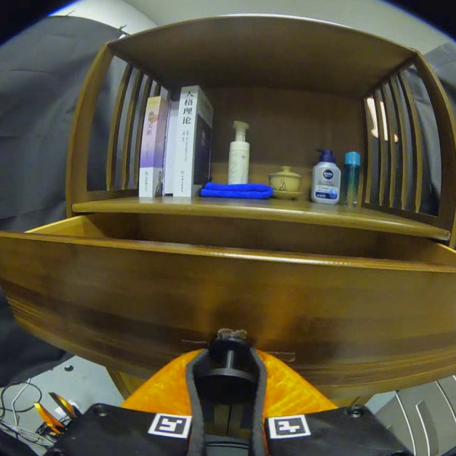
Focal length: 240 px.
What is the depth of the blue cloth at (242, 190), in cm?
43.9
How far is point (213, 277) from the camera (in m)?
0.135
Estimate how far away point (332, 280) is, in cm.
12.8
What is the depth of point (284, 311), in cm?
13.8
